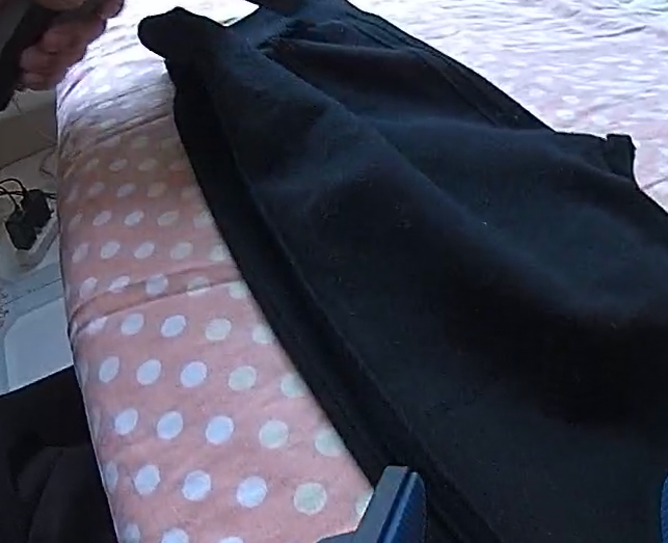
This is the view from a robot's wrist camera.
[request] The point at (46,21) vs the point at (611,69): is the first one farther from the camera? Reply YES or NO.
[reply] NO
[request] Between the point at (212,218) and the point at (496,295), what's closest to the camera? Tell me briefly.
[reply] That's the point at (496,295).
[request] Measure the point at (244,537) to the point at (220,208), straight line. Tell me briefly.
[reply] My estimate is 0.147 metres.
[request] Checking: how far is the point at (634,317) from my camera right now? Tell me briefly.
[reply] Close to 0.188 metres.
[request] Report the depth value at the point at (220,208). Tell me briefly.
[reply] Roughly 0.281 metres from the viewpoint.
[request] The point at (244,537) — depth? Tell me briefly.
[reply] Close to 0.180 metres.
